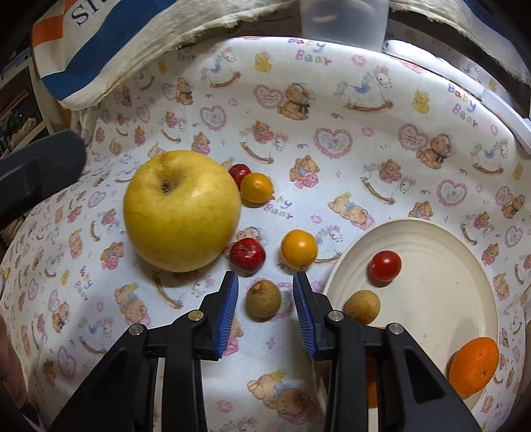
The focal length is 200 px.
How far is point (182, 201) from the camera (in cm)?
10.7
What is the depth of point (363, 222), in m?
0.179
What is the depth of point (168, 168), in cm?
11.7
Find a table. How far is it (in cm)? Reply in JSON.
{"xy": [365, 140], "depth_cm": 15.3}
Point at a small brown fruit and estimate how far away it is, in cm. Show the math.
Position in the image: (263, 300)
Edge pixels: (246, 299), (281, 299)
Span in pixels = 281 − 246 = 35 px
Real span ≈ 2.2 cm
Depth = focal length × real span ÷ span in pixels = 200 × 2.2 ÷ 35 = 12.6 cm
